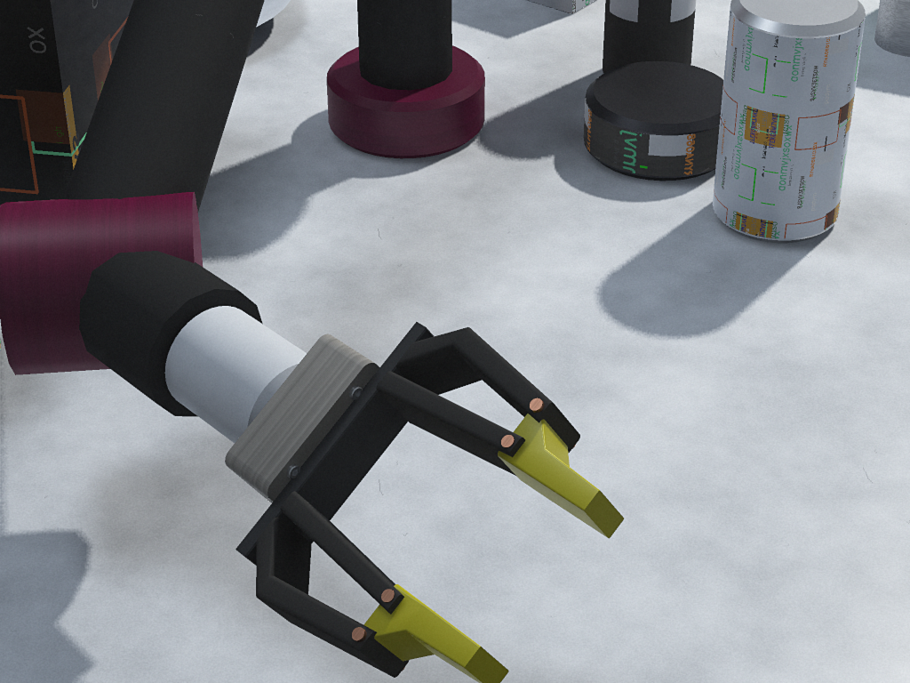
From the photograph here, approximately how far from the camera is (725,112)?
92.0 centimetres

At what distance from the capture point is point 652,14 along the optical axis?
3.433 ft

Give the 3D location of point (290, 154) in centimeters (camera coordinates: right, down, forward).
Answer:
(-9.3, -10.5, 101.9)

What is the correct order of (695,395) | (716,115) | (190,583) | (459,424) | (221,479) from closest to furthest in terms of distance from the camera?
(459,424)
(190,583)
(221,479)
(695,395)
(716,115)

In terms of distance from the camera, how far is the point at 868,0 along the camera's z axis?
1.191 metres

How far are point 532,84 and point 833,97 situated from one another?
0.806 ft

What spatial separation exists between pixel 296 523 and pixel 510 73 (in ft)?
1.824

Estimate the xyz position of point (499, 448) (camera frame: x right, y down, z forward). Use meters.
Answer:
(0.014, 0.034, 0.580)

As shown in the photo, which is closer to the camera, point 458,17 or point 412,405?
point 412,405

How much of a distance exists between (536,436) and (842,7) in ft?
1.306

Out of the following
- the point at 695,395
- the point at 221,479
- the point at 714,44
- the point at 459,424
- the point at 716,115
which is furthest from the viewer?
the point at 714,44

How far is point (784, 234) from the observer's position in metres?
0.931

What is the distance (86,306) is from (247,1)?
0.168 metres

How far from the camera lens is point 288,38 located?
1145 mm

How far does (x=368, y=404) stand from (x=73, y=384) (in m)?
0.265

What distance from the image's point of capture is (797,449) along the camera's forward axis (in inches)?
31.31

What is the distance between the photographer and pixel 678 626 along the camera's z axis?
703mm

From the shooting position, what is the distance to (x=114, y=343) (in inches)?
26.58

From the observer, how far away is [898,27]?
1.114 metres

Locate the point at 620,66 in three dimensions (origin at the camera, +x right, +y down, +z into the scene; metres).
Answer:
(0.094, -0.157, 1.031)

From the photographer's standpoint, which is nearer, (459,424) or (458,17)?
(459,424)

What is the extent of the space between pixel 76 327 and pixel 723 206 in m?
0.385
